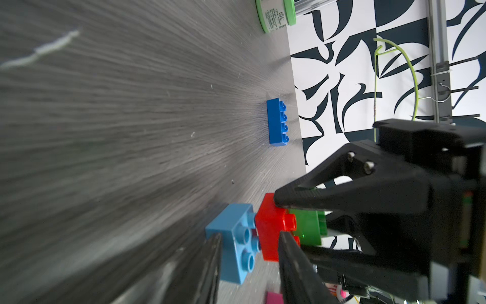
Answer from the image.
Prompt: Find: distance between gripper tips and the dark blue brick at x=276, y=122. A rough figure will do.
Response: ~173 millimetres

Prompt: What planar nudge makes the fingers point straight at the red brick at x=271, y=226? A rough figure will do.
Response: 14 millimetres right, 3 millimetres up

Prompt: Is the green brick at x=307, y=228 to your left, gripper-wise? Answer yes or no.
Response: No

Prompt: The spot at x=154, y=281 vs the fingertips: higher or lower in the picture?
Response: Lower

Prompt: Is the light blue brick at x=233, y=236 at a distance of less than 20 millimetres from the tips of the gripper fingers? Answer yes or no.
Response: Yes

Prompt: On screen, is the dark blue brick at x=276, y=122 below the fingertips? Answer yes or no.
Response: No

